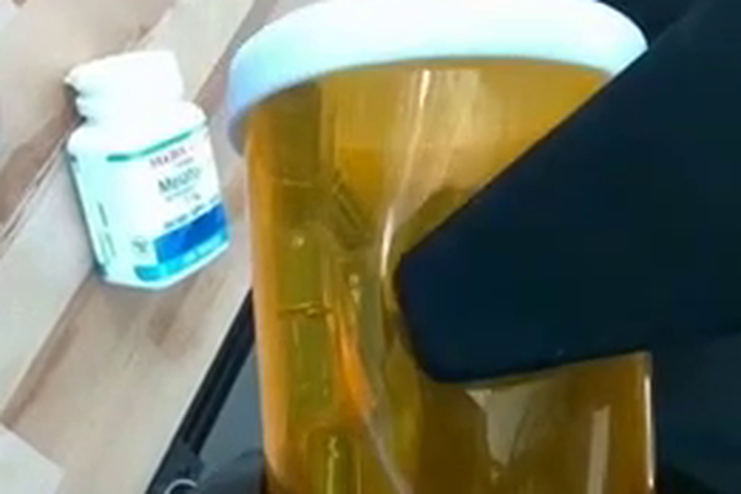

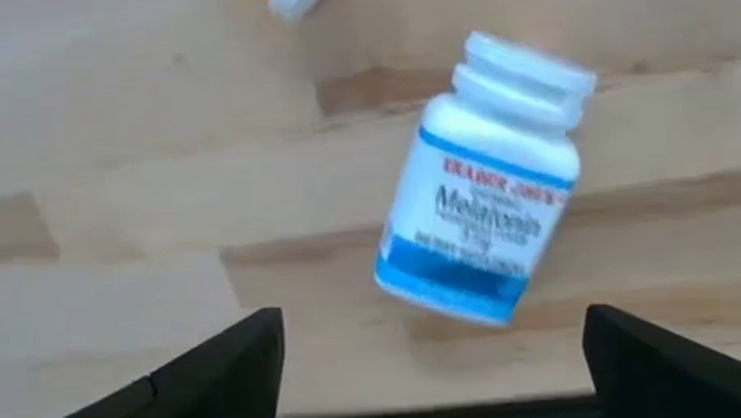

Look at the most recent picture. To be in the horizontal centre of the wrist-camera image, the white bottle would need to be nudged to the left.
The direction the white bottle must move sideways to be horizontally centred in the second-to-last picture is right.
